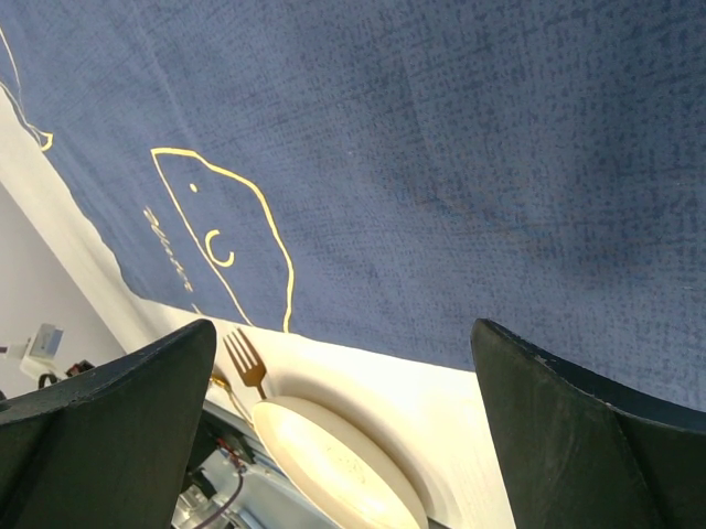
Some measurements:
[request] Relative to the photo, should the blue cloth at (x=457, y=162) be pushed down or up so it arrives at the fork at (x=248, y=364)?
[reply] Down
[request] does moving the blue cloth at (x=457, y=162) to the fork at (x=248, y=364) mean bringing it closer to the camera or farther from the camera?
[reply] Farther
[request] gripper too close to the blue cloth at (x=457, y=162). which way should it move sideways, left or right?
[reply] Left
[request] On the image's horizontal axis, does the fork at (x=248, y=364) fall left or right of the blue cloth at (x=457, y=162)?
[reply] Left
